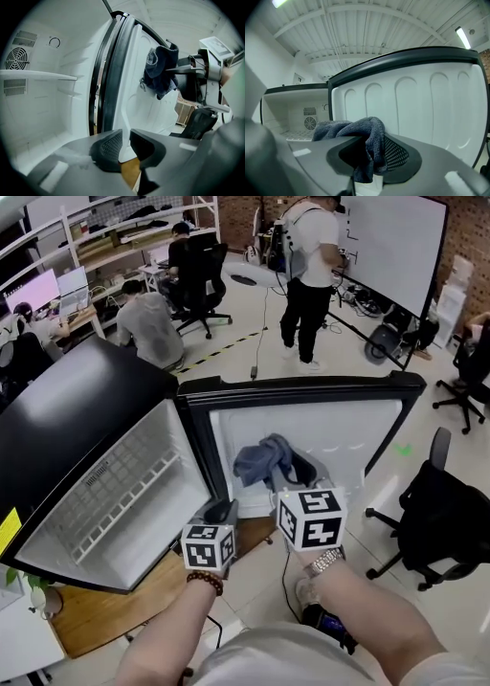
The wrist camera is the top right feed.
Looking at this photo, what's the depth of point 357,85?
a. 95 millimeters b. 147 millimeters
b.
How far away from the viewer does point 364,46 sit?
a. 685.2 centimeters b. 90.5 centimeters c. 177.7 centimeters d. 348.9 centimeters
c.
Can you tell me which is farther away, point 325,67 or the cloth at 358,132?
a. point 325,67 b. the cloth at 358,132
a.
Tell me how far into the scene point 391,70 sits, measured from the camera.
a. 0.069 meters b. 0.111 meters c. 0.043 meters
b.
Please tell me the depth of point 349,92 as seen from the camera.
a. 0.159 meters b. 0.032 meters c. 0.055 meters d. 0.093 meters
a.
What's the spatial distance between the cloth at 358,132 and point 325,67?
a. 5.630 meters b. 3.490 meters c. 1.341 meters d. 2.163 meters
b.
